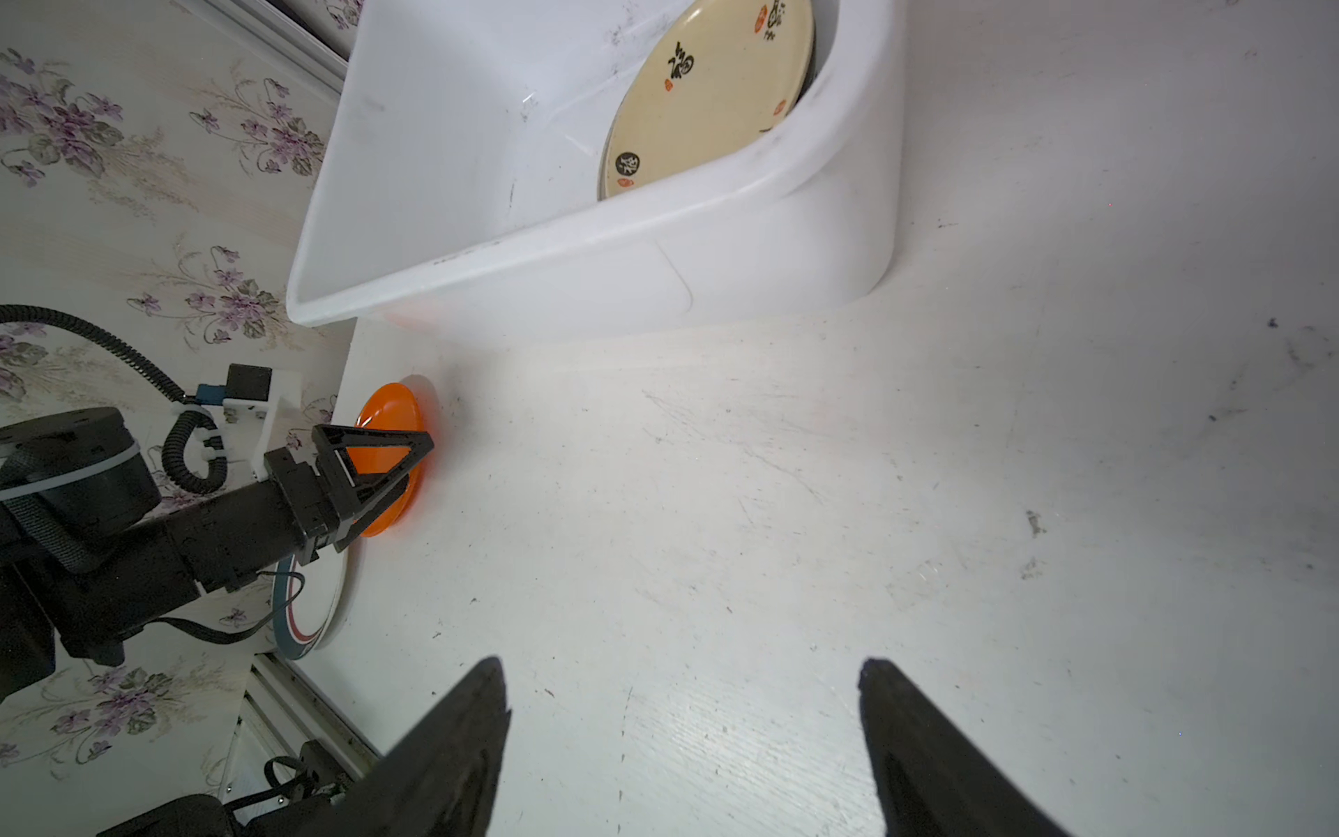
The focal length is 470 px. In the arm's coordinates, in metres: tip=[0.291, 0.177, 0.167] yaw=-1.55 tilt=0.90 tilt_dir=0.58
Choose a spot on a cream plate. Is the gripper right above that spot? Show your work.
Cream plate: at (718, 82)
Spot straight below the gripper: (864, 608)
Error right in the picture: about -0.047 m
Error up in the picture: about 0.284 m
Picture right, in the arm's axes = (cos(yaw), sin(yaw)) = (cos(-1.55), sin(-1.55)) = (0.021, -1.000)
Picture up, in the arm's axes = (-sin(yaw), cos(yaw)) = (1.000, 0.021)
Move = error right * picture right + error up * picture up = -0.047 * (0.021, -1.000) + 0.284 * (1.000, 0.021) = (0.283, 0.053) m
Goal = tip + move = (0.291, 0.177) + (0.283, 0.053) = (0.574, 0.230) m
Length of the move = sqrt(0.283^2 + 0.053^2) = 0.288 m
Lined up (within 0.02 m)? 0.288 >= 0.02, so no
